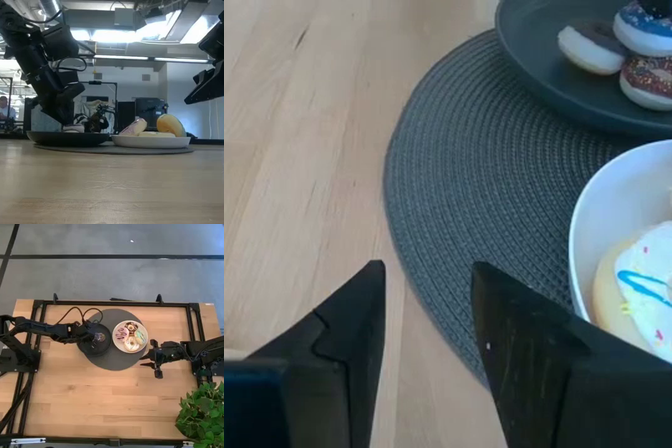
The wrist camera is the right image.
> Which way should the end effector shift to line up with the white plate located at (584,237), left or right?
Right
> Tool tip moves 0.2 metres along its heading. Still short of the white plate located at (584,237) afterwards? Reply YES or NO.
NO
